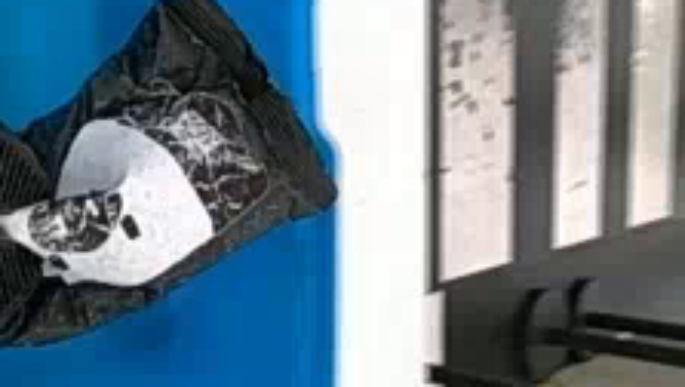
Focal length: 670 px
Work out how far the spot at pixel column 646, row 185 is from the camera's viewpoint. approx. 309.9 centimetres
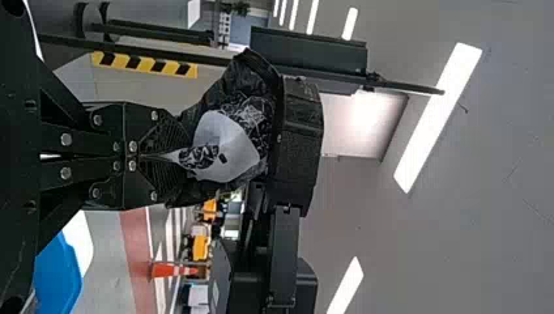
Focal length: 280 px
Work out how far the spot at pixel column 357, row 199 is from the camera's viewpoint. approx. 339.0 centimetres
